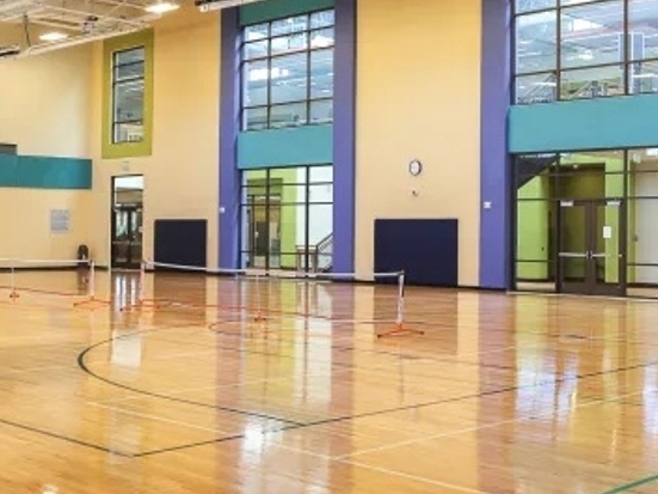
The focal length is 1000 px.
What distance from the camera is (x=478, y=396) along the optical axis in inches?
380

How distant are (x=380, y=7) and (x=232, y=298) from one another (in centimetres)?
982

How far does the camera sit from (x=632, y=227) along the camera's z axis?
2462 cm

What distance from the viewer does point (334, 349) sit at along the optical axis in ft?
43.2

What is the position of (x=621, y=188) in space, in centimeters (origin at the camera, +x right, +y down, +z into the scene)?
(691, -140, 2374)

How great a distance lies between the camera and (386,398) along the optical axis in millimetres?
9460

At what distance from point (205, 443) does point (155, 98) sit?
27.4 metres

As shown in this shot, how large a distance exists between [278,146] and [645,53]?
1135 cm

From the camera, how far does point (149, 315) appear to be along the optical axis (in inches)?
698

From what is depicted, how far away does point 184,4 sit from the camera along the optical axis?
26832 mm

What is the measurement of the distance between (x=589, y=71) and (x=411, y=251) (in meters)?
6.51

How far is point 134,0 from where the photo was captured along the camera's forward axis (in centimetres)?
3083

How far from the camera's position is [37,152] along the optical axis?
34.6 m

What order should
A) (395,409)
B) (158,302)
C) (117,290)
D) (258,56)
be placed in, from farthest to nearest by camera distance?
1. (258,56)
2. (117,290)
3. (158,302)
4. (395,409)

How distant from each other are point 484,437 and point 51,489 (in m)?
3.31

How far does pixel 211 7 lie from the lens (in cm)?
2500

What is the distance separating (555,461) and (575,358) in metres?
5.77

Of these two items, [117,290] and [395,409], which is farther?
[117,290]

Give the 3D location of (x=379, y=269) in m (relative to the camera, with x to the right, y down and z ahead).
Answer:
(1.33, 0.58, 26.87)

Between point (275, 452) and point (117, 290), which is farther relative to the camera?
point (117, 290)

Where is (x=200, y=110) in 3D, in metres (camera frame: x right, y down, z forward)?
(-4.18, -4.41, 32.09)

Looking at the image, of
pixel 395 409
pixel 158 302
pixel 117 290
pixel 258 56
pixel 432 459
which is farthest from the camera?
pixel 258 56

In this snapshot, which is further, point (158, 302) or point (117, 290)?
point (117, 290)
